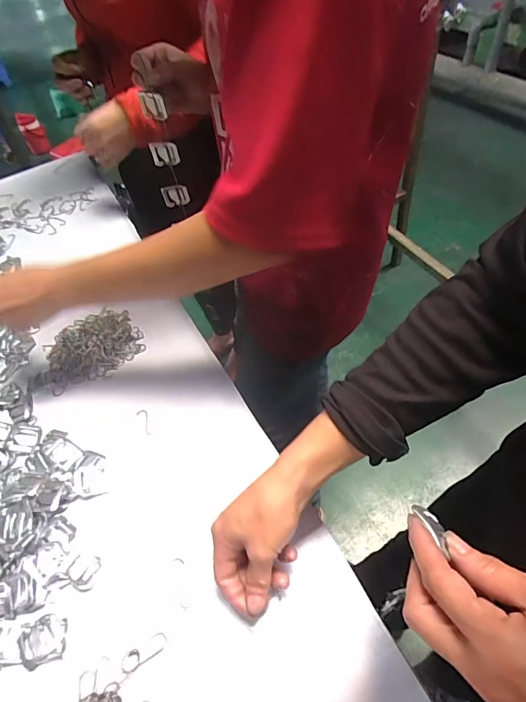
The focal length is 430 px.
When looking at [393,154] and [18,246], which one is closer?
[393,154]

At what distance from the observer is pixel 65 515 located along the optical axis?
0.44 metres

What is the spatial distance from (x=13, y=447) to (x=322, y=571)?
361 millimetres

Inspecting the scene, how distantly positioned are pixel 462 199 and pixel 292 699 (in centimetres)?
215.1

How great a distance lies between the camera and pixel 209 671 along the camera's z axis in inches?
13.79

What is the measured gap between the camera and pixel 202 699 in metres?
0.34

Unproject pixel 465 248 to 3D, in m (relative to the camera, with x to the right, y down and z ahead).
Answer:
(0.837, -0.423, 1.788)

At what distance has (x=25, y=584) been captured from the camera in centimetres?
39.1

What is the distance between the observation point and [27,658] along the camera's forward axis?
362 millimetres

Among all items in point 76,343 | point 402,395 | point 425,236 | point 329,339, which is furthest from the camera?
point 425,236

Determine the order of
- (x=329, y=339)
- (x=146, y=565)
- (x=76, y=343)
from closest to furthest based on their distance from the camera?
(x=146, y=565) → (x=76, y=343) → (x=329, y=339)

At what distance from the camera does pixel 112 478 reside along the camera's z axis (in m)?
0.47

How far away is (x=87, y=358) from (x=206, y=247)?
0.856ft

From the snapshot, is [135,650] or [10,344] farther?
[10,344]

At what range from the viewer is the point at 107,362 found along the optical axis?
21.99 inches

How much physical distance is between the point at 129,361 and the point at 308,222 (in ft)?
1.02

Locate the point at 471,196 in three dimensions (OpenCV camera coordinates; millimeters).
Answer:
(977, -723, 2029)

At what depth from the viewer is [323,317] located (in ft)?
2.07

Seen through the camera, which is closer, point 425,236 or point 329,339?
point 329,339

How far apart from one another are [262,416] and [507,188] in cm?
193.4

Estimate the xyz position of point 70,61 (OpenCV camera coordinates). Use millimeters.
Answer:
(-311, -467, 699)

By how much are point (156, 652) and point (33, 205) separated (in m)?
0.77

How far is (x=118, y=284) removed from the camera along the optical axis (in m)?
0.43
